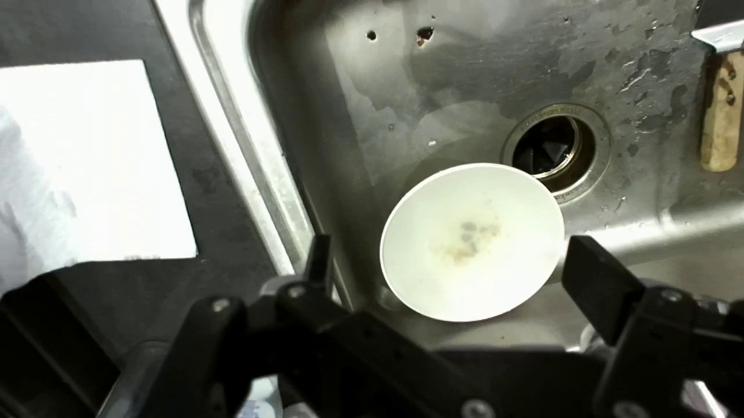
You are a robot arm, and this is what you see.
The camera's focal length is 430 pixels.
### Which way should the wrist camera pan, right or left, to push the drain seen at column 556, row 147 out of the image soonest? Format: JSON
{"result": "left"}

### Would the drain be left of centre in a horizontally flipped copy of this image? Format: JSON
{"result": "yes"}

